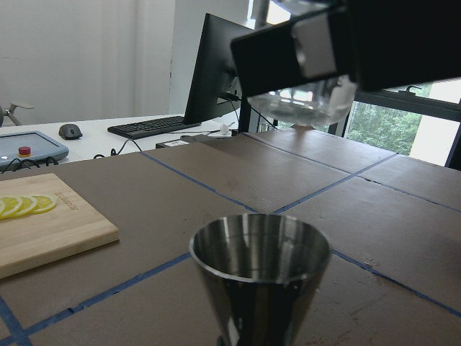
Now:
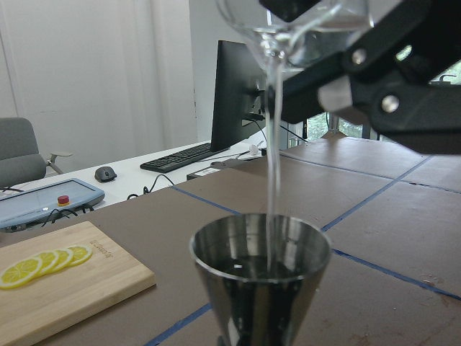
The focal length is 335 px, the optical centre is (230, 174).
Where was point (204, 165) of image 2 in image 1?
[174, 137]
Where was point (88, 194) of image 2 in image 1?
[52, 149]
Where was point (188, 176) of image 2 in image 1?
[157, 145]
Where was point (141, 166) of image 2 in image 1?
[108, 129]
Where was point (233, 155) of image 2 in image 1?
[203, 131]
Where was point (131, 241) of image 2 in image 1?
[96, 198]
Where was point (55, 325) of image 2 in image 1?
[16, 265]
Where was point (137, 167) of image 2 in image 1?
[104, 129]
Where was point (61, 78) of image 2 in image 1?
[30, 25]
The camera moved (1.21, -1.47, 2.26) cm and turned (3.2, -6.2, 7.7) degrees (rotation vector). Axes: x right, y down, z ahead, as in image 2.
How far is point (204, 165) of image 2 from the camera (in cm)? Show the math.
Same point in image 1: (174, 137)
Lens distortion: small
Corrected for the turn = (174, 137) rotated by (-3.2, 6.2, -7.7) degrees = (208, 161)
Shift in x = 208 - 204 = 4 px, too small to triangulate
Estimated depth ≈ 136.1 cm
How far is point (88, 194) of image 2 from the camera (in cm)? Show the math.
Same point in image 1: (52, 149)
Lens distortion: small
Corrected for the turn = (52, 149) rotated by (-3.2, 6.2, -7.7) degrees = (96, 189)
Shift in x = 96 - 88 = 8 px, too small to triangulate
Estimated depth ≈ 100.7 cm
